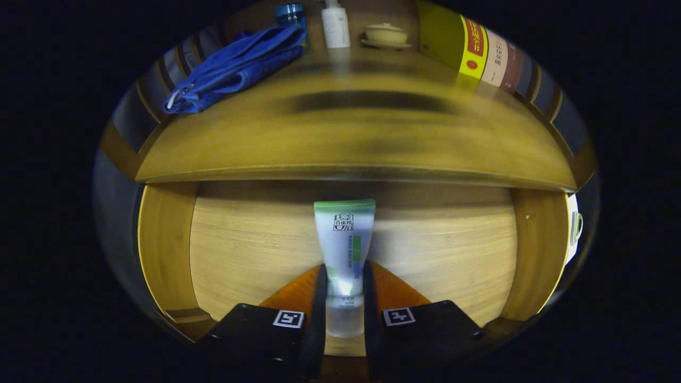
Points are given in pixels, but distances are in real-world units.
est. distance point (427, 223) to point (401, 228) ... 3.1 centimeters
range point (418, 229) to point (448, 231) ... 3.9 centimeters
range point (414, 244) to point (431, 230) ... 2.6 centimeters
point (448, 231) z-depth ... 16.9 centimeters
